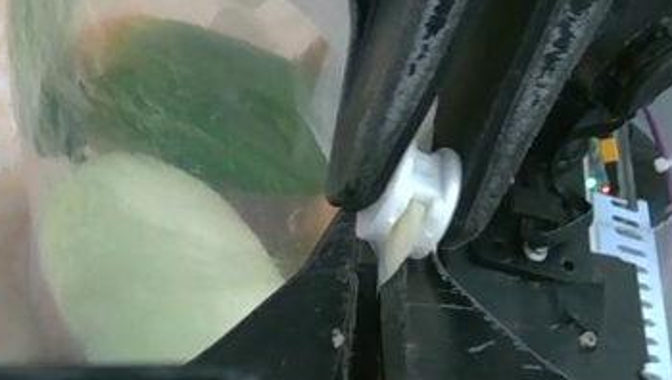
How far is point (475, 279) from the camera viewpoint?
42.7 cm

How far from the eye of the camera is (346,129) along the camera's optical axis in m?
0.115

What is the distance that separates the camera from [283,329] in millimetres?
90

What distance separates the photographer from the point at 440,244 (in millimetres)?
114

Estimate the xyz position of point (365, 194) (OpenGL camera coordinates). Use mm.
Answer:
(4, 0, -109)

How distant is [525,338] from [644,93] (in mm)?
134

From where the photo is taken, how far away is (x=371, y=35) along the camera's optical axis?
117mm

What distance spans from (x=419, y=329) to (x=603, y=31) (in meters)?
0.324

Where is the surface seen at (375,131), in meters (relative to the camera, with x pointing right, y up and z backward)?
(0.005, 0.008, -0.105)

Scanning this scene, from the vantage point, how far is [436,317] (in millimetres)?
93

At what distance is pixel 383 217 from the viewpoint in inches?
4.37

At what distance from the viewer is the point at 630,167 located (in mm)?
510

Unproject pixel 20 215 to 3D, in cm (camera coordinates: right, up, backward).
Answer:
(-13.8, -1.1, -37.3)

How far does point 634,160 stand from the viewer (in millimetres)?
516
